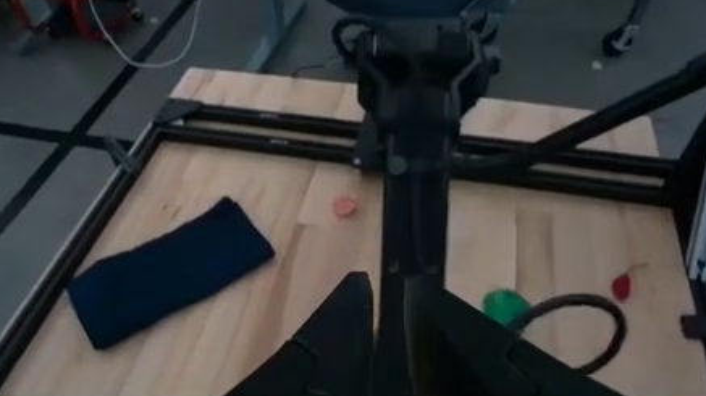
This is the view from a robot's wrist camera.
Operator: Guess the length of the dark blue cloth @ <144, 282>. Use metres. Return JSON.
Robot: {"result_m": 0.225}
